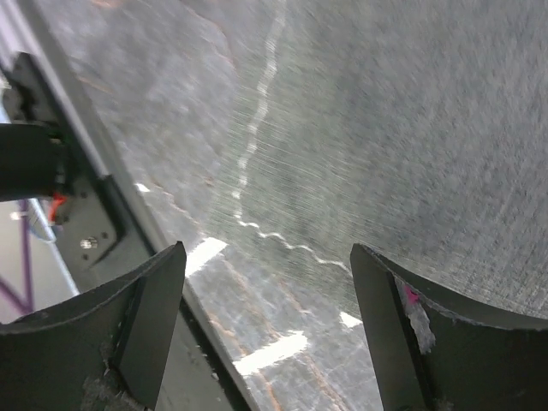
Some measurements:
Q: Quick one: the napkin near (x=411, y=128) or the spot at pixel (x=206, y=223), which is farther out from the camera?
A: The spot at pixel (x=206, y=223).
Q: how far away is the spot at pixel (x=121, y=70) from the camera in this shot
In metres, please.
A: 0.248 m.
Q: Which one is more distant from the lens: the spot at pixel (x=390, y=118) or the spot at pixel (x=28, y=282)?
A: The spot at pixel (x=28, y=282).
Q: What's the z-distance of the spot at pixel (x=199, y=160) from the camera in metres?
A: 0.222 m.
